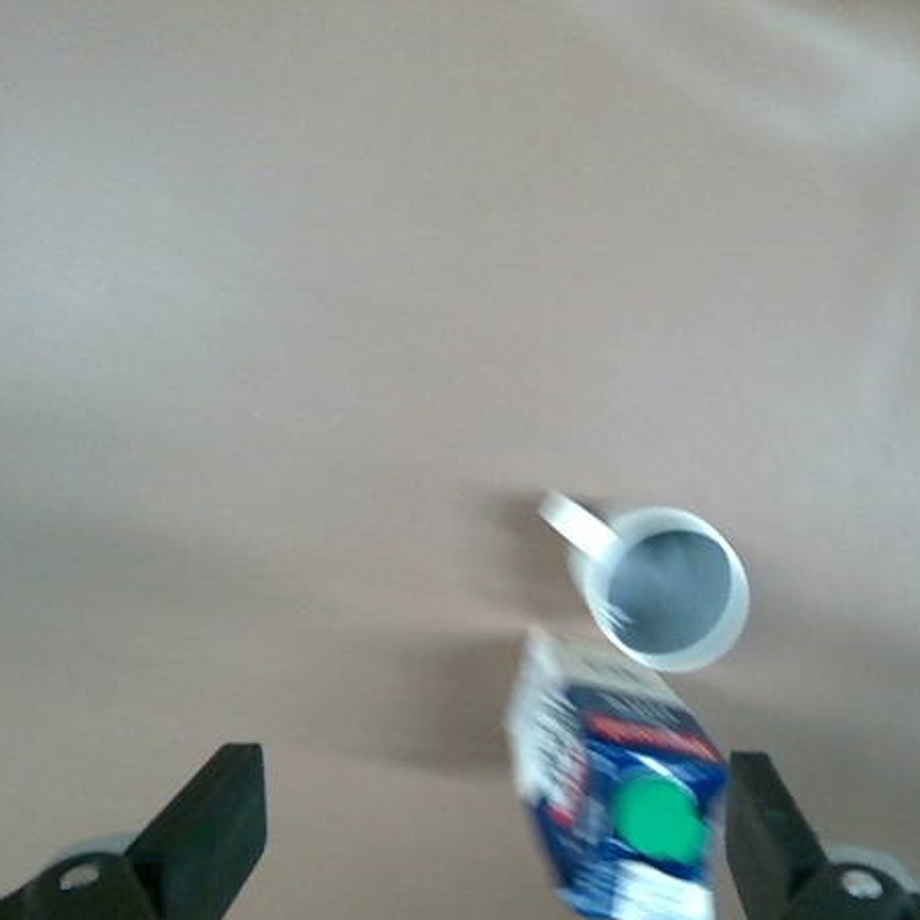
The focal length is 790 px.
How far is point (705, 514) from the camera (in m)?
0.52
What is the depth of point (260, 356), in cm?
48.0
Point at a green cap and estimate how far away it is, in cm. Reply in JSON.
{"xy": [654, 811], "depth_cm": 30.1}
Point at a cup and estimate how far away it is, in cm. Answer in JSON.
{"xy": [659, 579], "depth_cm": 51.6}
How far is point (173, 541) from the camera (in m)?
0.48
